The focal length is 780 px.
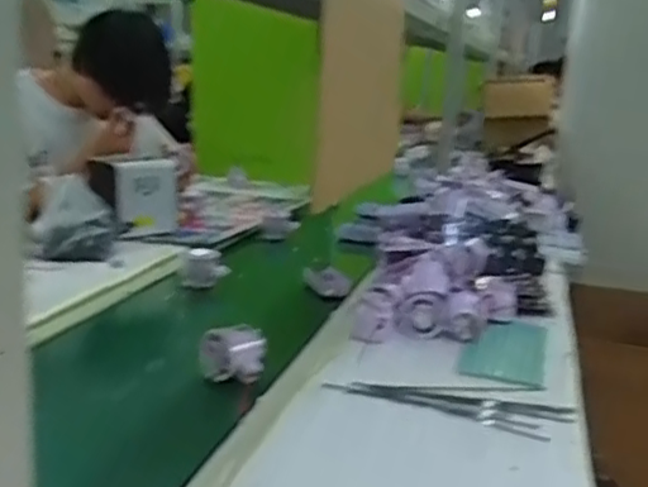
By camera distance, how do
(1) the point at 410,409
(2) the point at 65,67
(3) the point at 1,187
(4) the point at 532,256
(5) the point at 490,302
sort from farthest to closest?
(2) the point at 65,67 → (4) the point at 532,256 → (5) the point at 490,302 → (1) the point at 410,409 → (3) the point at 1,187

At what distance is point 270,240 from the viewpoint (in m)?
1.566

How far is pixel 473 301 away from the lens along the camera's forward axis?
40.81 inches

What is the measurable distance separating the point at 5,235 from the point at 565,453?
585mm

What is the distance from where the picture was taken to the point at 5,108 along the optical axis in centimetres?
30.5

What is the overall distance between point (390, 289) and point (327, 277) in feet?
0.622

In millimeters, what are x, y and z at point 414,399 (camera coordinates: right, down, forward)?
(97, 167, 829)

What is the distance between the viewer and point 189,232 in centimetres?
156.4

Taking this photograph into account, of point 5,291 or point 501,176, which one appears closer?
point 5,291

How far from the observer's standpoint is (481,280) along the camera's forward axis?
3.946 ft

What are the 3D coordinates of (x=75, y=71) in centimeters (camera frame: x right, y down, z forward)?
(-52.2, -36.1, 165.9)

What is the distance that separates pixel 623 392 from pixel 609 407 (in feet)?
0.172

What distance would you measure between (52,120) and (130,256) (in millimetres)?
603

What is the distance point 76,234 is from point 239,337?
0.560 metres

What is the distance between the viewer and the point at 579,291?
1.657 metres

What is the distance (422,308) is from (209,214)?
28.37 inches

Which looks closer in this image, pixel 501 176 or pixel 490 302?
pixel 490 302

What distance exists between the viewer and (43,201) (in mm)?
1262

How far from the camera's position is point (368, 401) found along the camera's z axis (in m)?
0.812

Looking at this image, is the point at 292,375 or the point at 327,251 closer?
the point at 292,375

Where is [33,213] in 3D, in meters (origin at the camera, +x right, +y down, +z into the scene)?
(-0.472, -0.049, 1.282)

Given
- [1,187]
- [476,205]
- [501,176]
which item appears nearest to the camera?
[1,187]

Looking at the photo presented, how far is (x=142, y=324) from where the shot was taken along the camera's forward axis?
128.2 centimetres
